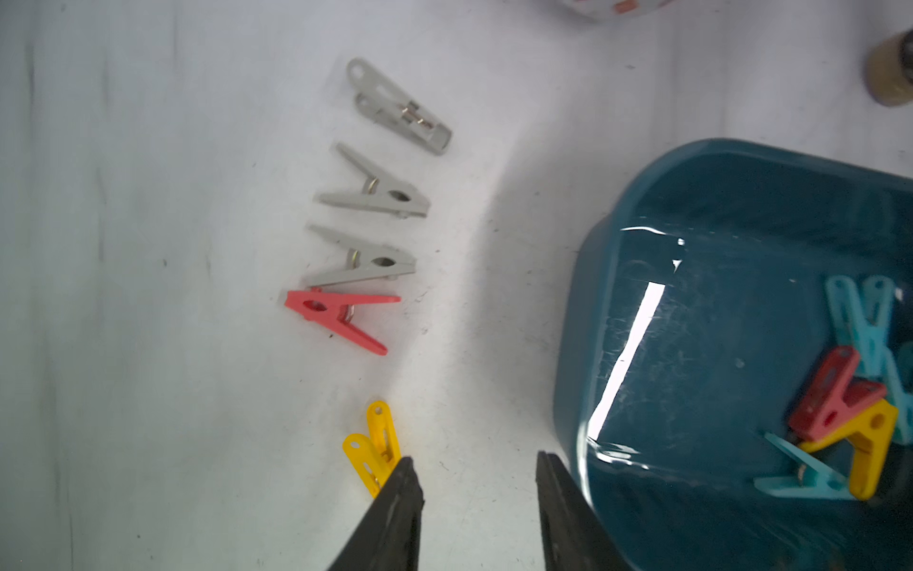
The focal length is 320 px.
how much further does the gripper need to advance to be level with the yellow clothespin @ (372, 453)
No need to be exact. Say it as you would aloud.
fifty-one millimetres
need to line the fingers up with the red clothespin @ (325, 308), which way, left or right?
left
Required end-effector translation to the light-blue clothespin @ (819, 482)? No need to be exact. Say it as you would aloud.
right by one hundred ninety-eight millimetres; down by eighty-eight millimetres; forward by fifty-two millimetres
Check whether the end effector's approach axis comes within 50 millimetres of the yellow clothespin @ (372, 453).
no
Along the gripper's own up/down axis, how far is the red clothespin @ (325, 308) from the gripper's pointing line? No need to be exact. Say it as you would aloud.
up by four millimetres
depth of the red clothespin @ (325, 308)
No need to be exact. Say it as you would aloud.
one hundred sixty-four millimetres
